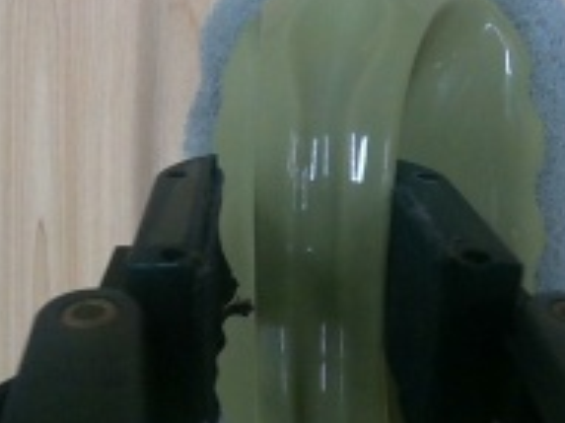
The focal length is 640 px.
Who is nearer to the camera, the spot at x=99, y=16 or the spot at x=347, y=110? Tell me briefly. the spot at x=347, y=110
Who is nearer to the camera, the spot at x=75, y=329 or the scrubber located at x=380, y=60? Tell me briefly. the spot at x=75, y=329
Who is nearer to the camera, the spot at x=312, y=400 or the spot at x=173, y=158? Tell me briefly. the spot at x=312, y=400
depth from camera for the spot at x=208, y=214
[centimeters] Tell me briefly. Around 8.9 cm.
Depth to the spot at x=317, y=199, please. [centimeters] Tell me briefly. 9.4 cm, roughly.
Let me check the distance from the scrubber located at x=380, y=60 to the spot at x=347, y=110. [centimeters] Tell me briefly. They're about 0.9 cm apart.
